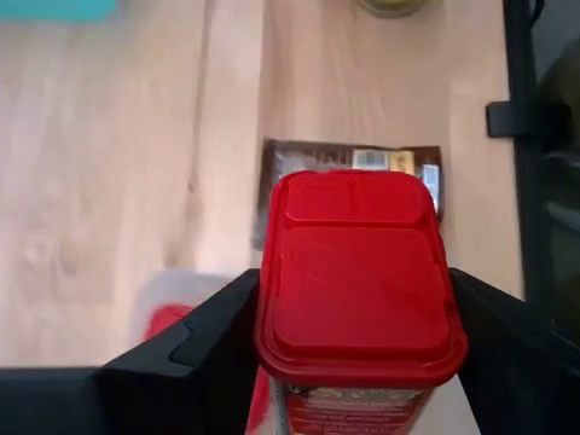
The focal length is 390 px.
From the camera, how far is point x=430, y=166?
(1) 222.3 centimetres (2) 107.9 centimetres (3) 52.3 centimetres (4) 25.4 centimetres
4
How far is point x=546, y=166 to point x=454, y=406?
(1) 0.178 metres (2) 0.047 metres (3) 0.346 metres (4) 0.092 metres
1
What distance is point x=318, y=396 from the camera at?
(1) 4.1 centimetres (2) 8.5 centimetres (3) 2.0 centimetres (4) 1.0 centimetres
2
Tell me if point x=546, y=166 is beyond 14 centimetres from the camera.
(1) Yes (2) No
1
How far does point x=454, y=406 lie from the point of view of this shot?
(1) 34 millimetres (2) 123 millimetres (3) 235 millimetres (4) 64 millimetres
3
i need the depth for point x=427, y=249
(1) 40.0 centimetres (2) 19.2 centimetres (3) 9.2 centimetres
3
